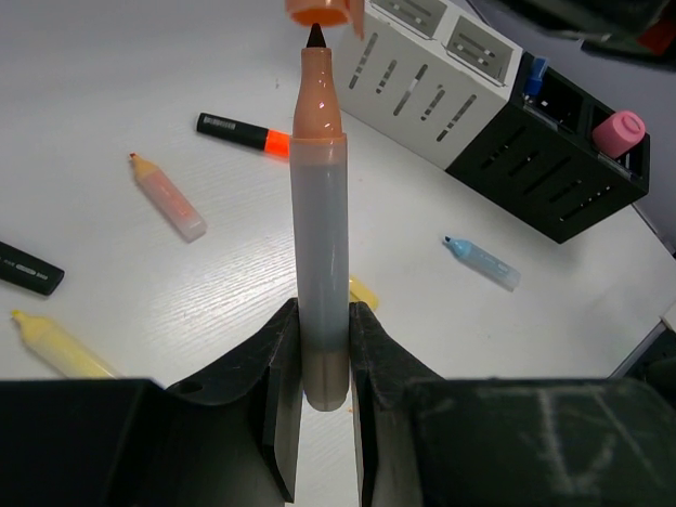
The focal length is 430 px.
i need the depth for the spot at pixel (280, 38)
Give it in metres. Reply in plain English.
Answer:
The camera sees the spot at pixel (280, 38) at a depth of 0.554 metres.
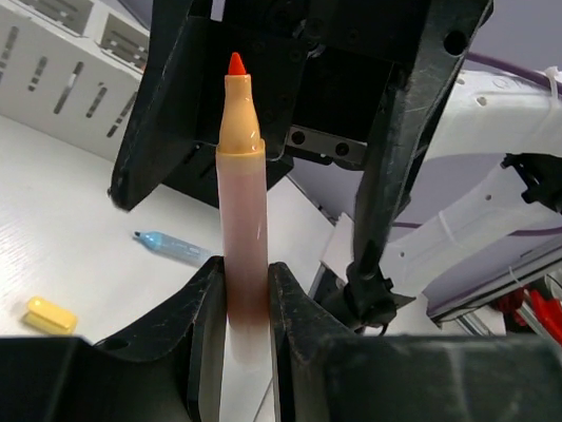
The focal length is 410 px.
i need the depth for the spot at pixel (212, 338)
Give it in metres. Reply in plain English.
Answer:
The camera sees the spot at pixel (212, 338) at a depth of 0.077 metres.
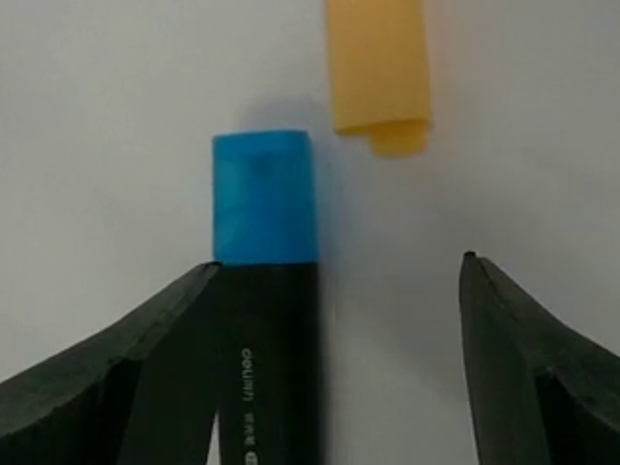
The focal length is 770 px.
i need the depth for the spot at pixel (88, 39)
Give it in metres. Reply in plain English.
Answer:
The camera sees the spot at pixel (88, 39) at a depth of 0.229 metres.
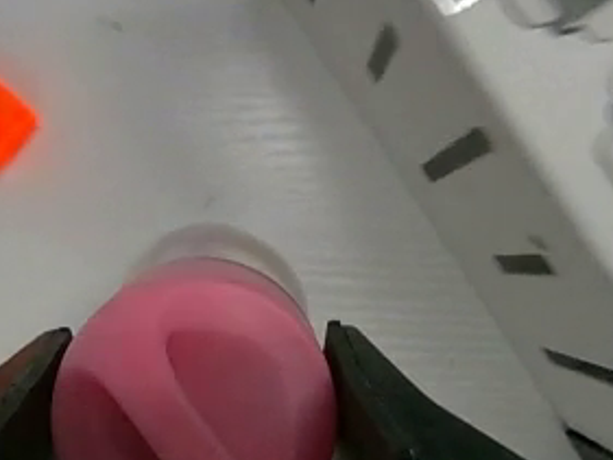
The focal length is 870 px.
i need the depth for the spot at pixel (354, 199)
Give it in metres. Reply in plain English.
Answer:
The camera sees the spot at pixel (354, 199) at a depth of 0.291 metres.
